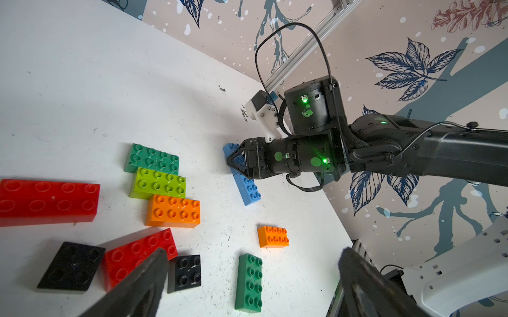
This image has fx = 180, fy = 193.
Distance from the end of the fingers to the orange brick @ [172, 211], please. In centimeters, please. No need to be exact.

16

Give the distance from the end effector fingertips to the dark green brick @ [249, 288]. In centimeters, please. No need to be exact.

19

can u tell if the smaller black square @ [73, 267] is left or right of gripper

left

Along the approach axis only, how far from the fingertips to the smaller black square @ [73, 267], in centimeters? No need to be exact.

3

